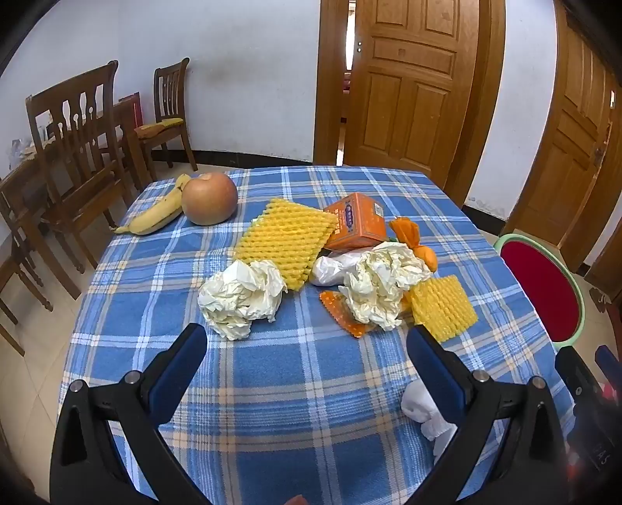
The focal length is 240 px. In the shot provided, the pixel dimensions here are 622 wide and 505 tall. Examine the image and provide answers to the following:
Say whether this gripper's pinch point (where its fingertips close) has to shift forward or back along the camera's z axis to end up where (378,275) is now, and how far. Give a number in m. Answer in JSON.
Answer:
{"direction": "forward", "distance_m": 0.027}

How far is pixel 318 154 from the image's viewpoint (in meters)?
1.381

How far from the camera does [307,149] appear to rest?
1393 millimetres

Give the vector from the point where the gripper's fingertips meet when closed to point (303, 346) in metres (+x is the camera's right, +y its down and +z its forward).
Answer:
(-0.004, 0.037, 0.053)

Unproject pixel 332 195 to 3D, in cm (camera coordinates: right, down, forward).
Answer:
(3.7, -9.3, 35.1)

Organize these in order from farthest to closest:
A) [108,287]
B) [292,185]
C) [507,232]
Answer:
[507,232], [292,185], [108,287]

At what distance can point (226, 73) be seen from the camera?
114.2cm

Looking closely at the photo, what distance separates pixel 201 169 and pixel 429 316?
1.909 metres

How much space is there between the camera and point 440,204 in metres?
0.361

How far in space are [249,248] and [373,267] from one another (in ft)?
0.391

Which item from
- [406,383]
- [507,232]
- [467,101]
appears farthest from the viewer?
[507,232]

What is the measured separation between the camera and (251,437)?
0.421ft

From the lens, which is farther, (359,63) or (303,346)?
(359,63)

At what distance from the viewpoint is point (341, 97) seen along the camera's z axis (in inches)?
48.62

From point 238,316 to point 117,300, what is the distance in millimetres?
156

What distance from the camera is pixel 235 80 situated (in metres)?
1.175

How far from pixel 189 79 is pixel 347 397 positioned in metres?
1.944

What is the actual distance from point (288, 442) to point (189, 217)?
25.7cm

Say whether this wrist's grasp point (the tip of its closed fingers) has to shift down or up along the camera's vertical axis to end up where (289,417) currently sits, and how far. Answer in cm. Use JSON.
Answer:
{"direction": "down", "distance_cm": 7.9}

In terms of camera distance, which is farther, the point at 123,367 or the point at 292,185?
the point at 292,185

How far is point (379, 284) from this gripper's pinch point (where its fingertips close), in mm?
62

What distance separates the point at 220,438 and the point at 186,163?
2.114 metres

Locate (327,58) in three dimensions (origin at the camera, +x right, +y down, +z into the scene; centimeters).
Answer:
(10.1, -105.0, 93.8)

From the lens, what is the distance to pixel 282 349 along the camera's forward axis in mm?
180

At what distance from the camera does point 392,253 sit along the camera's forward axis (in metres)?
0.170

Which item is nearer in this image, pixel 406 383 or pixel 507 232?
pixel 406 383

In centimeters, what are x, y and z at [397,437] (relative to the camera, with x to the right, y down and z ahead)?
(6.5, 13.2, 12.9)
